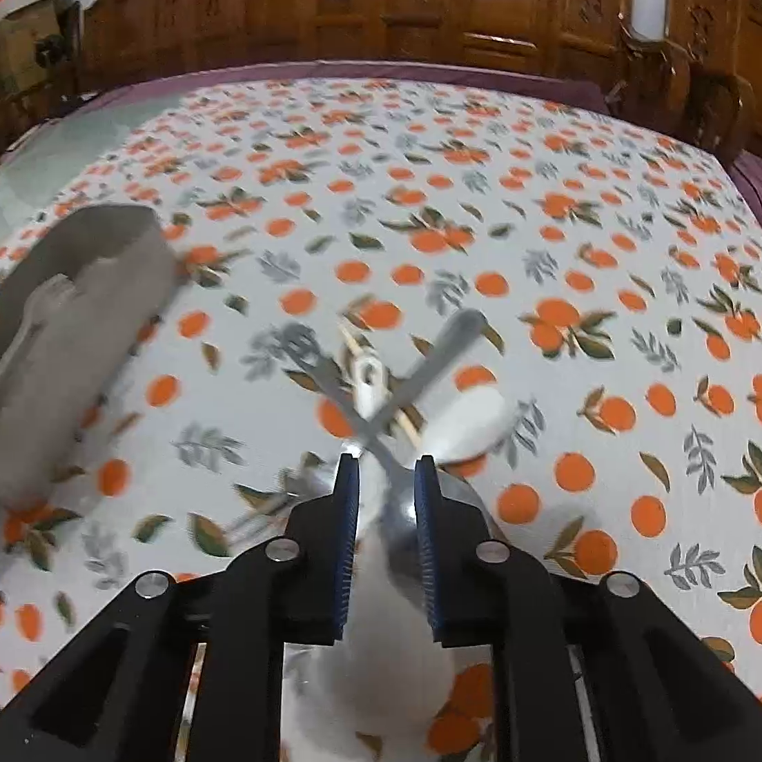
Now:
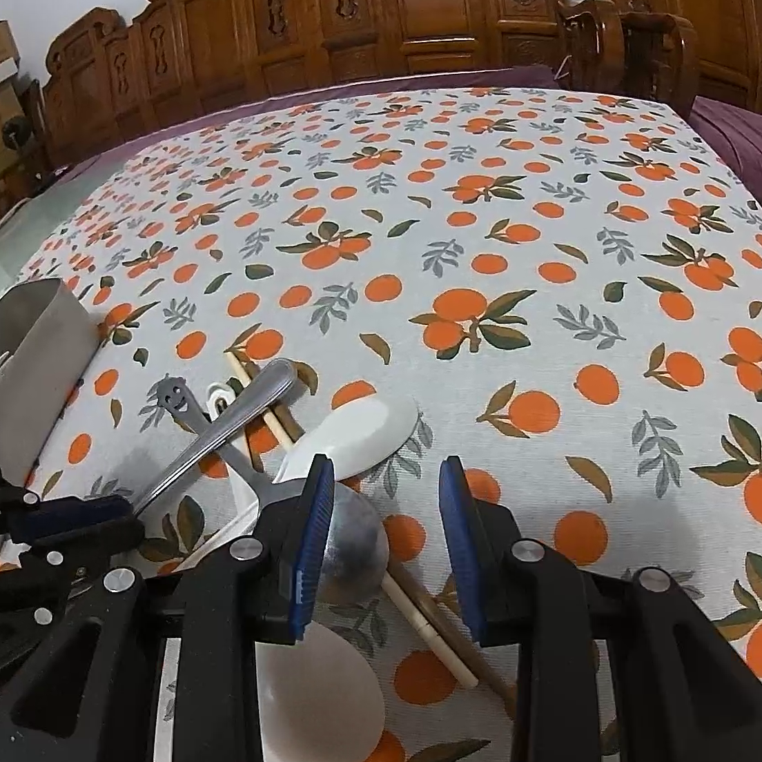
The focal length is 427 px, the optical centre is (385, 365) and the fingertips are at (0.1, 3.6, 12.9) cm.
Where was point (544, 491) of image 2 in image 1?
[624, 477]
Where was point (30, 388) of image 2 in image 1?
[109, 319]
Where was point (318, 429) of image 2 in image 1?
[448, 404]
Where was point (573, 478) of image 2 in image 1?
[644, 470]
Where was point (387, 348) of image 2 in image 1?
[500, 340]
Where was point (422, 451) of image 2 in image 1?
[537, 432]
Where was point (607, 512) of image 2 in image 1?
[666, 499]
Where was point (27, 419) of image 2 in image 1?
[94, 353]
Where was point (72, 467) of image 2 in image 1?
[153, 410]
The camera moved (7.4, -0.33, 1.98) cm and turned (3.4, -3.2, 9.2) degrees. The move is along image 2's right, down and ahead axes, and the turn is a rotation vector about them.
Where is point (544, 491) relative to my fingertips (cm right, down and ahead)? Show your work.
Match in image 1: (624, 477)
Lens distortion: too large to triangulate
Estimated depth: about 14.9 cm
Right of the camera: about 6.0 cm
Down from the camera: about 4.8 cm
Offset = (right, down, depth) - fingertips = (6.0, 4.8, 14.9) - (0.1, 3.6, 12.9) = (5.9, 1.2, 2.0) cm
Between the fingers? no
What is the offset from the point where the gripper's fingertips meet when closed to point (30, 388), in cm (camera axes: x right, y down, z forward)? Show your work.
Match in image 1: (109, 319)
Lens distortion: too large to triangulate
Estimated depth: about 19.8 cm
Right of the camera: about -22.4 cm
Down from the camera: about 1.5 cm
Offset = (right, down, depth) - fingertips = (-22.4, 1.5, 19.8) - (0.1, 3.6, 12.9) = (-22.5, -2.1, 6.9) cm
Between the fingers? no
